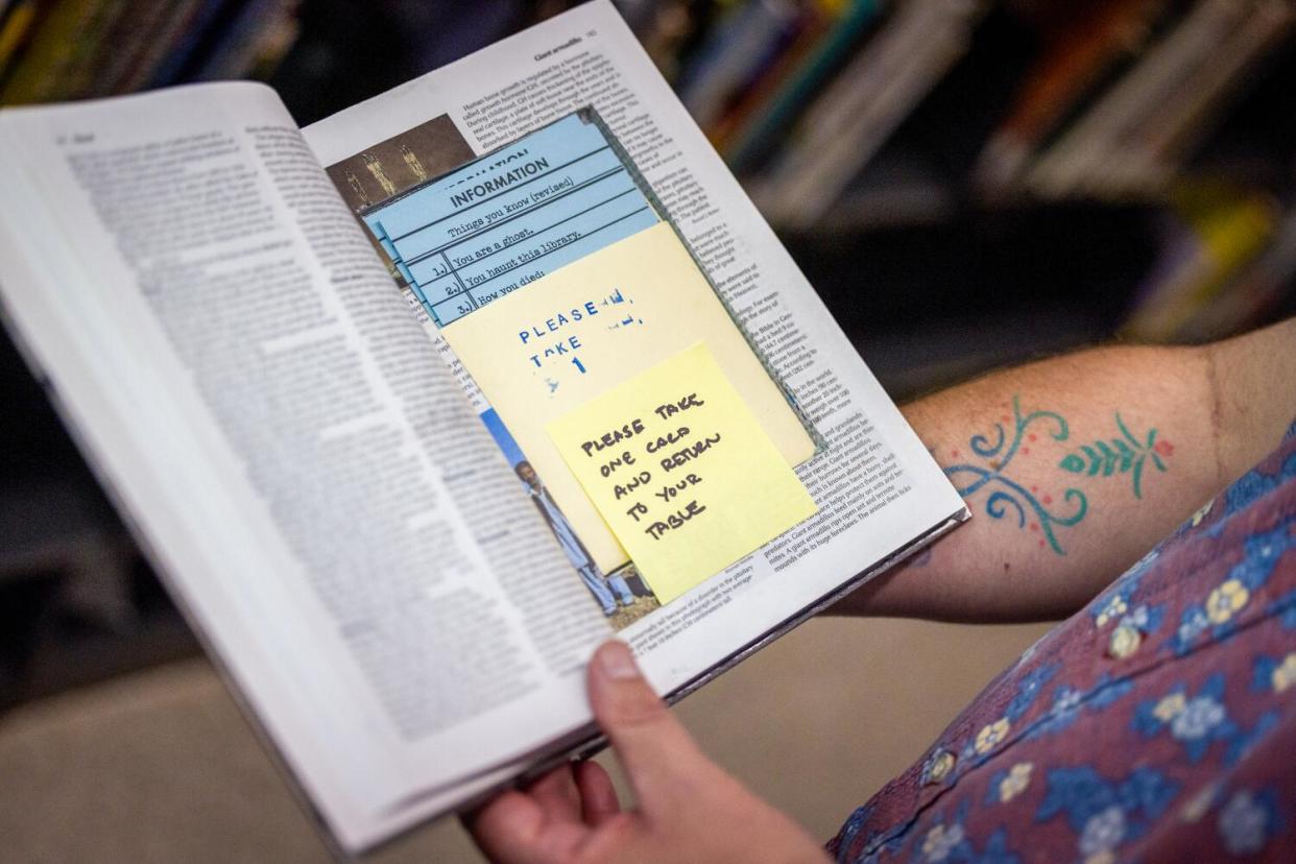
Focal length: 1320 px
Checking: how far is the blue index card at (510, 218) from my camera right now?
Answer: 20.6 inches
